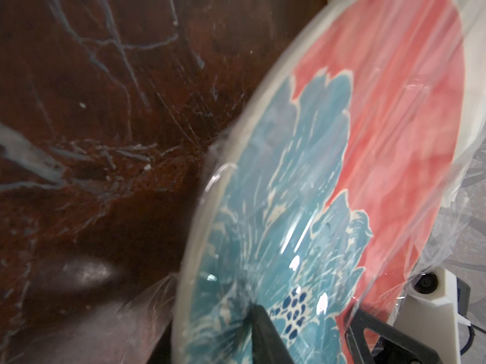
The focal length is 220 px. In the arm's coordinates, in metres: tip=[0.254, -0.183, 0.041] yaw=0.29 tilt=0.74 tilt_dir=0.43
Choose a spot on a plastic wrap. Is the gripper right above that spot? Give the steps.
Plastic wrap: pixel (399, 141)
Where the gripper would land: (182, 278)
Gap right in the image ~ 0.115 m
Gap up in the image ~ 0.062 m
Image right, in the arm's axes = (cos(yaw), sin(yaw)) = (cos(0.29), sin(0.29)) = (0.958, 0.286)
Image up, in the arm's axes = (-sin(yaw), cos(yaw)) = (-0.286, 0.958)
Move = gap right * image right + gap up * image up = 0.115 * (0.958, 0.286) + 0.062 * (-0.286, 0.958) = (0.092, 0.092) m
New position = tip + move = (0.254, -0.183) + (0.092, 0.092) = (0.346, -0.091) m
Length of the move = sqrt(0.092**2 + 0.092**2) = 0.130 m
Lined up (within 0.02 m)? 0.130 >= 0.02, so no
